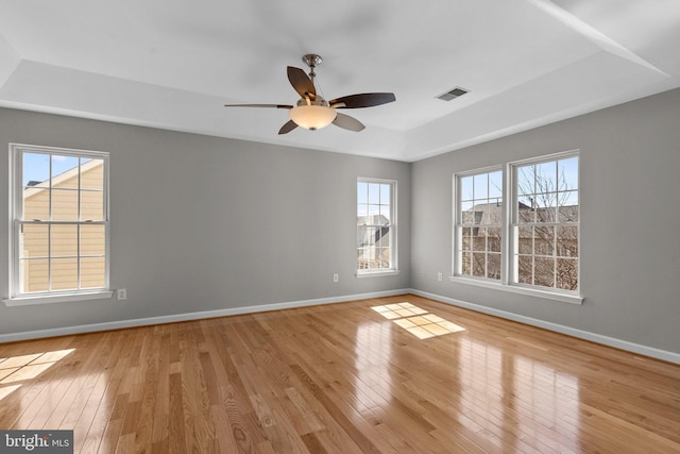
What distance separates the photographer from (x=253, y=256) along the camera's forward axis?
4.64 m

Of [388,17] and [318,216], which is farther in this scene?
[318,216]

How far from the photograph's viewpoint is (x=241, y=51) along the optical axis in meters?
2.97

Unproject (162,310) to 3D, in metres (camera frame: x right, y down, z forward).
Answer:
(-2.29, 1.08, 4.08)

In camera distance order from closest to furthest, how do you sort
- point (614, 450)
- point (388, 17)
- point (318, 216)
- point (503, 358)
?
point (614, 450), point (388, 17), point (503, 358), point (318, 216)

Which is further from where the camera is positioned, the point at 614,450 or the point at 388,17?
the point at 388,17

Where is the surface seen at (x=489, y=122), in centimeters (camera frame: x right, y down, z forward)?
(197, -137, 417)

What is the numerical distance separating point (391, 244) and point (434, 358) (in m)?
3.06

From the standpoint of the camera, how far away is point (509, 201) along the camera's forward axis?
4.39m

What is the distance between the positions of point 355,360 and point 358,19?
9.61 ft

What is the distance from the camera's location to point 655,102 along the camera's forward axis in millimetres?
3066

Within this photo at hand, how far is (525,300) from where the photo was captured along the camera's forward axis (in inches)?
162

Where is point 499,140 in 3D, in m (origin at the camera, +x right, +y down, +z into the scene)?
(2.26, -1.22, 4.47)

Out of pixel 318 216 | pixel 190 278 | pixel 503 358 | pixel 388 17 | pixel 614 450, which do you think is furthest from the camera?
pixel 318 216

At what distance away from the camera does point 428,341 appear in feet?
11.4

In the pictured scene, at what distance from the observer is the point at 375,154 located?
17.9ft

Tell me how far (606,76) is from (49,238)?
242 inches

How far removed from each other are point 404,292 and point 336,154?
9.27 feet

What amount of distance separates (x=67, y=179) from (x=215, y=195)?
163cm

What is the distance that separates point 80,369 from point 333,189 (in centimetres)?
378

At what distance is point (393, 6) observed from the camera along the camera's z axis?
2373mm

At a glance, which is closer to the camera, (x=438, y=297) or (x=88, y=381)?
(x=88, y=381)

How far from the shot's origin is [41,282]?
3594 mm
